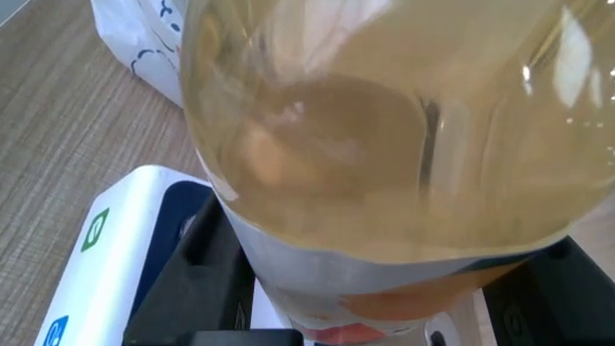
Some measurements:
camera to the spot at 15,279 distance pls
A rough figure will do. 16 centimeters.
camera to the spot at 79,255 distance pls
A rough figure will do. 16 centimeters.
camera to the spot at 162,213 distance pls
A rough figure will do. 16 centimeters.
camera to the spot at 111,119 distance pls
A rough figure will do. 22 centimeters.
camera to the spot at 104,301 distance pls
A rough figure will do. 13 centimeters.
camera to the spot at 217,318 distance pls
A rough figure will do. 7 centimeters.
